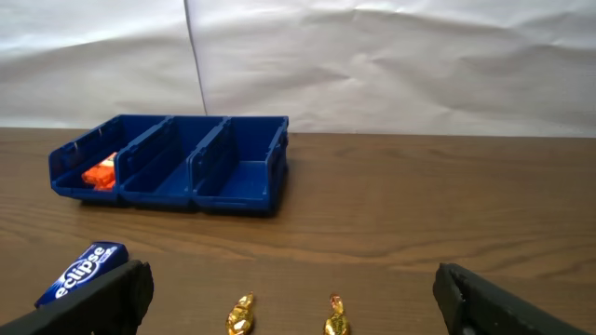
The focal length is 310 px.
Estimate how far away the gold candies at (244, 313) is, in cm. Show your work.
True span ≈ 2.1 cm
Endpoints: (229, 313), (253, 313)
Apparent span = 253 - 229 = 24 px
Depth = focal length × true span / apparent span = 310 × 2.1 / 24 = 27.1 cm
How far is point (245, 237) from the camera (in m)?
0.364
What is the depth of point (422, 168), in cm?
48.9
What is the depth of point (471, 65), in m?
0.515
